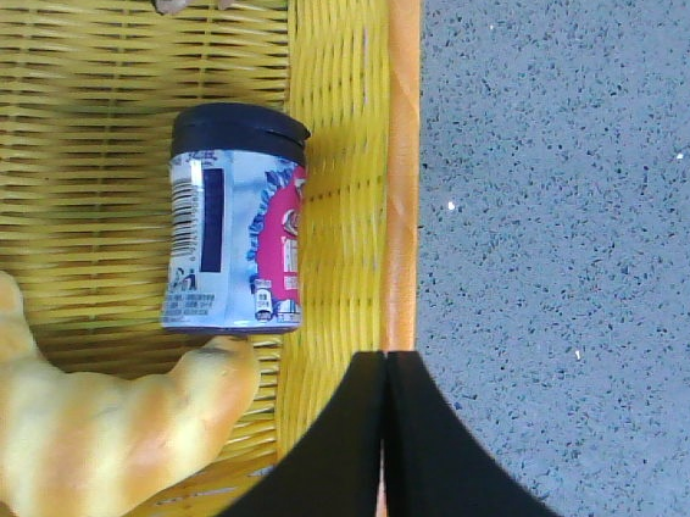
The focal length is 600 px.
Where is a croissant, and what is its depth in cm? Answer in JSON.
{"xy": [111, 428], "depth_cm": 19.6}
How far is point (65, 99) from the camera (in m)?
0.238
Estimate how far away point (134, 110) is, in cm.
24.4
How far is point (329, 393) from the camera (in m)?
0.217
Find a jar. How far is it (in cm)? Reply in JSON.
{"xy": [234, 232], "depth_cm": 20.4}
